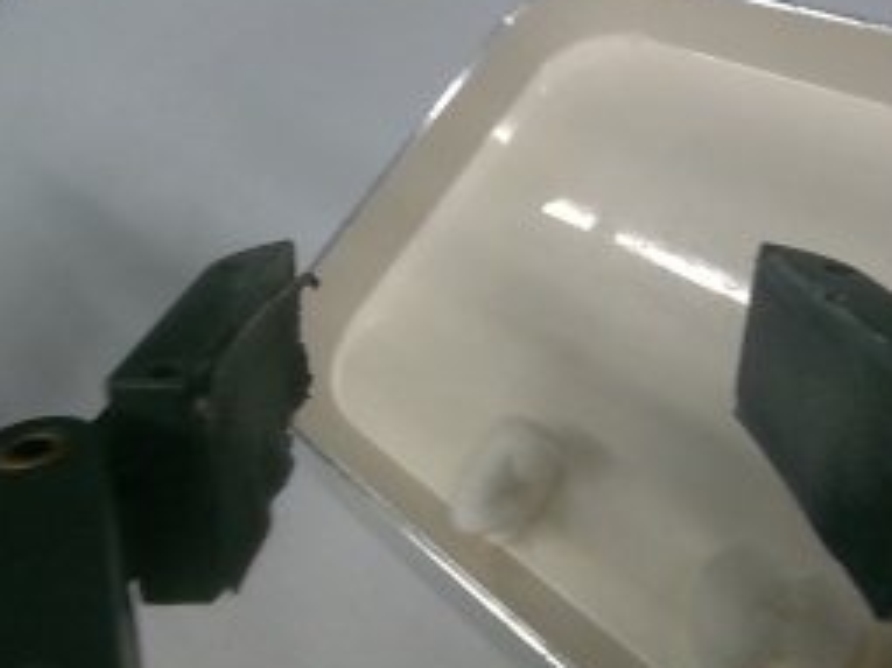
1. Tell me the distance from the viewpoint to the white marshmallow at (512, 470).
approx. 15.6 centimetres
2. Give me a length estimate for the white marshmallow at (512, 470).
approx. 2.5 centimetres
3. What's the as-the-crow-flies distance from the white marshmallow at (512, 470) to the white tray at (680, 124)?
approx. 10.1 centimetres
